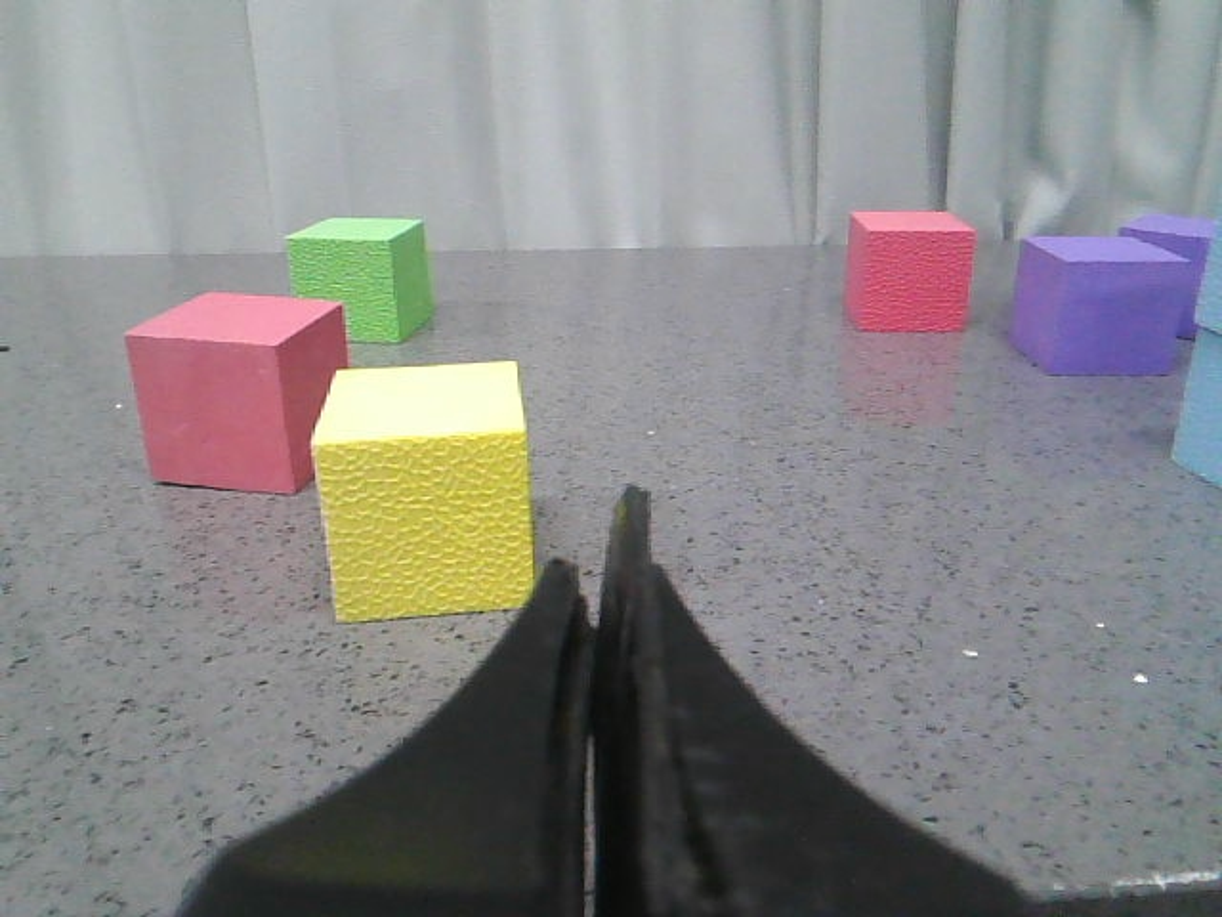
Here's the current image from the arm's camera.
**Question:** Which side of the yellow cube @ (x=422, y=467) needs a block so the red cube @ (x=231, y=367) can't slide sideways into it, left or right, from the camera's view?
**Answer:** Left

**Question:** If a scanner bar swept this photo starting at its right side, which would it pass over sooner, the red cube @ (x=231, y=367) or the yellow cube @ (x=422, y=467)?
**Answer:** The yellow cube

